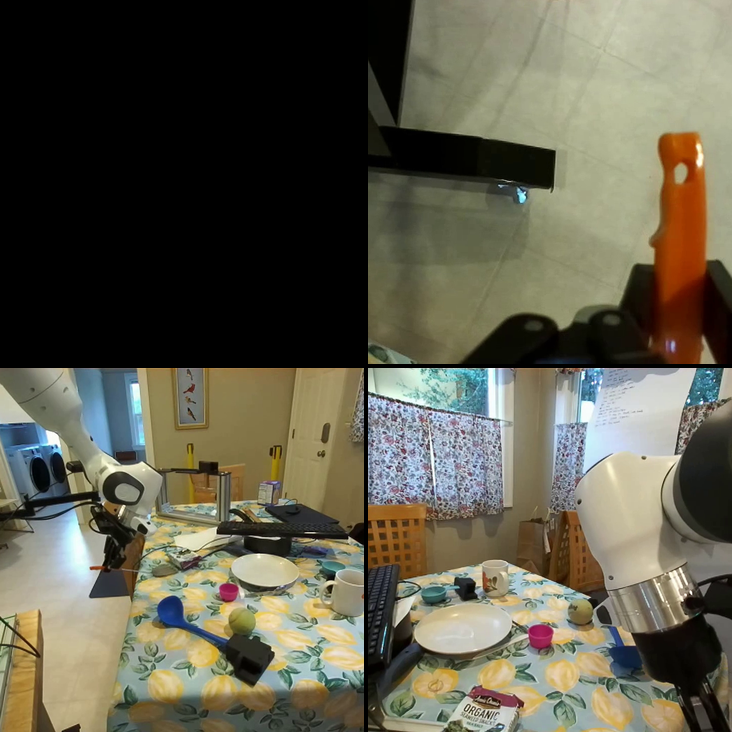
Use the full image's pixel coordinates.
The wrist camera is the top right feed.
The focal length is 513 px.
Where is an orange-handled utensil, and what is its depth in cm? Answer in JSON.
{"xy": [681, 215], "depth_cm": 15.8}
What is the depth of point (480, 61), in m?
1.072
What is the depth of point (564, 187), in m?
1.048
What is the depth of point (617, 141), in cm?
109.0
